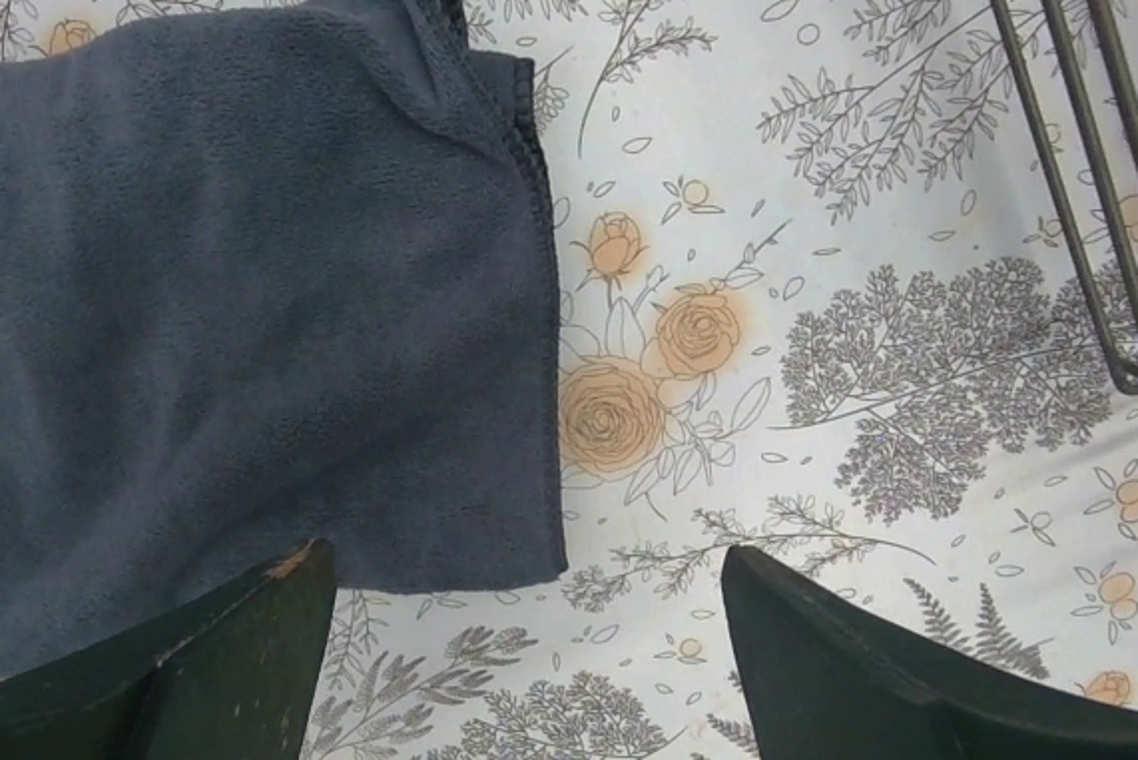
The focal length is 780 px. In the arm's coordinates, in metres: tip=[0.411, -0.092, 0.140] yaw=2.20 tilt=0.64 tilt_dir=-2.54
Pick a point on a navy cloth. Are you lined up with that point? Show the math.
Navy cloth: pixel (238, 280)
Going straight down, the gripper lands at: (524, 443)
Error right in the image ≈ -0.088 m
Error up in the image ≈ 0.051 m
Image right, in the arm's axes = (cos(yaw), sin(yaw)) = (cos(2.20), sin(2.20)) = (-0.589, 0.808)
Image up, in the arm's axes = (-sin(yaw), cos(yaw)) = (-0.808, -0.589)
Move = error right × image right + error up × image up = -0.088 × (-0.589, 0.808) + 0.051 × (-0.808, -0.589) = (0.011, -0.101) m
Goal = tip + move = (0.411, -0.092) + (0.011, -0.101) = (0.422, -0.193) m
Distance to move = √(0.011² + (-0.101)²) = 0.102 m
Lined up (within 0.02 m)? 0.102 ≥ 0.02, so no
